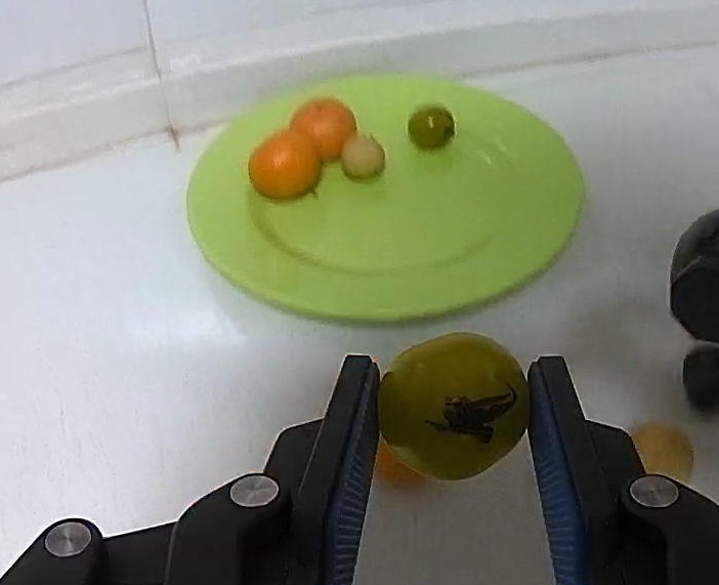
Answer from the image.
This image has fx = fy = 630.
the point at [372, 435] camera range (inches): 4.3
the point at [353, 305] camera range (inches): 11.0
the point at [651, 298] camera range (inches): 11.4
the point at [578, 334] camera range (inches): 10.9
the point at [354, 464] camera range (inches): 3.6
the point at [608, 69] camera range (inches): 18.3
